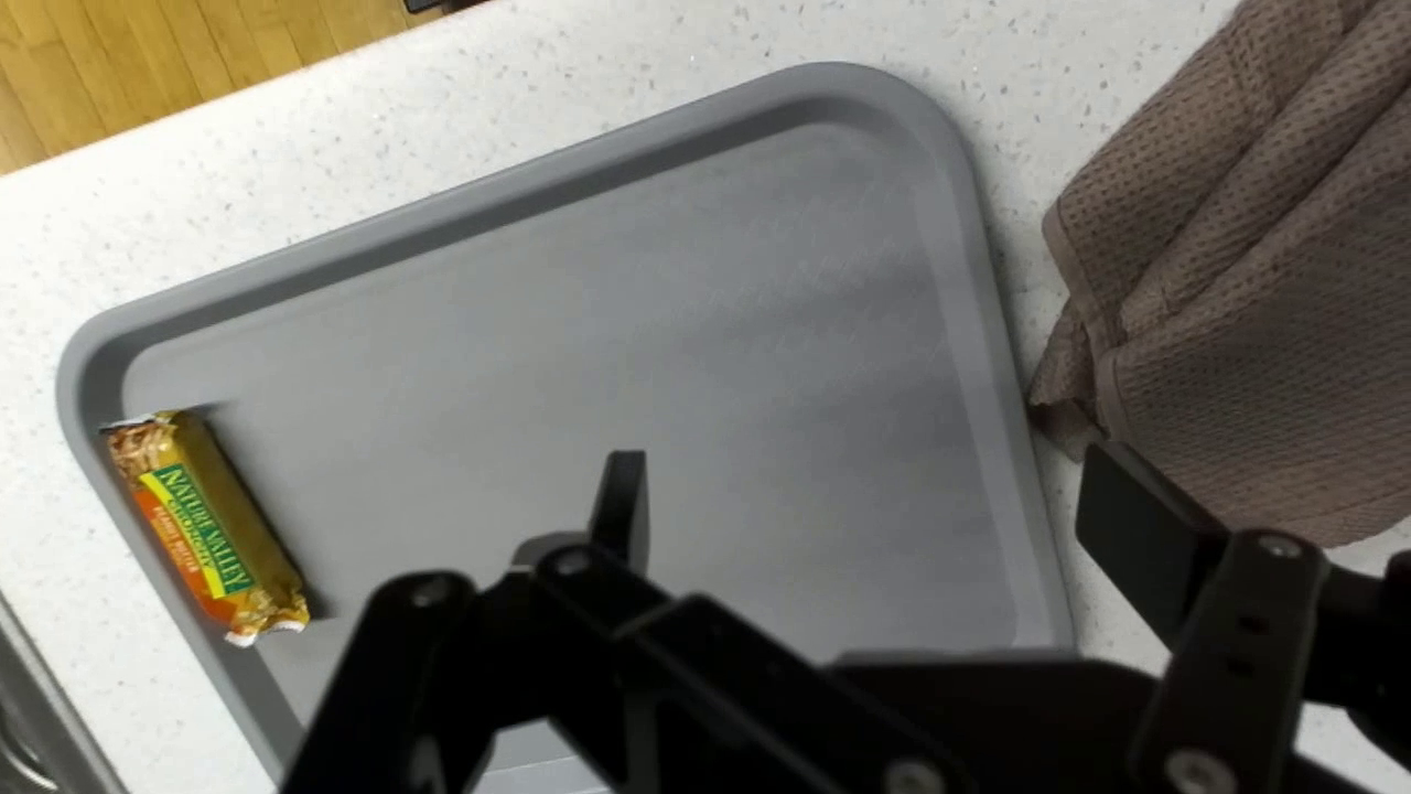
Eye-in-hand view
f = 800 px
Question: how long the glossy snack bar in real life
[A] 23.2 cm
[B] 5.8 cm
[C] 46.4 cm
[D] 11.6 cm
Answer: D

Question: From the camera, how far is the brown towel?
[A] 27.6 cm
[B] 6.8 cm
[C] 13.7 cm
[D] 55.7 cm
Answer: A

